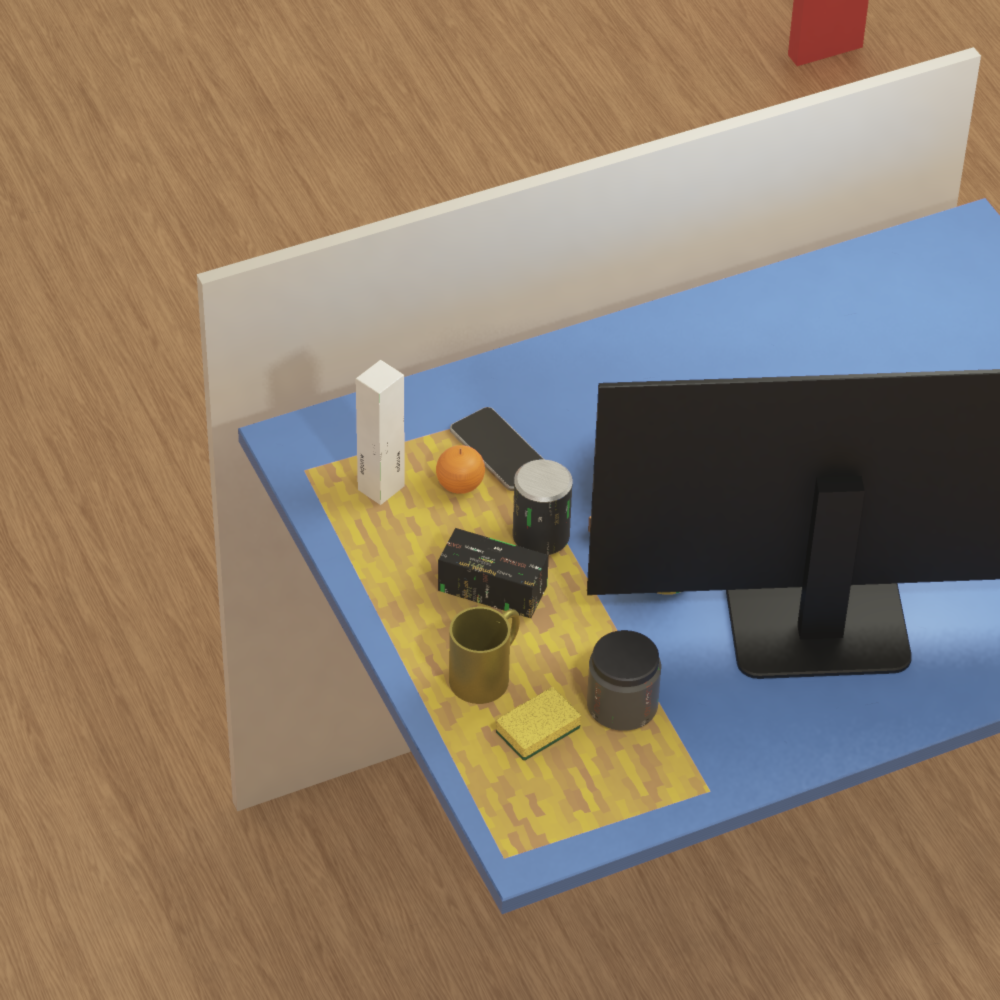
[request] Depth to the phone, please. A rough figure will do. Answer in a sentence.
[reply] It's roughly 14 ft from the lens.
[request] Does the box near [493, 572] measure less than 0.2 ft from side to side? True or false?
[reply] false
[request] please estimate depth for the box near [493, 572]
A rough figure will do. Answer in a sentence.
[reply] It's 13 ft away.
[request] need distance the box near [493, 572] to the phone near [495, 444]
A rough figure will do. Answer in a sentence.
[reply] They're about 1 ft apart.
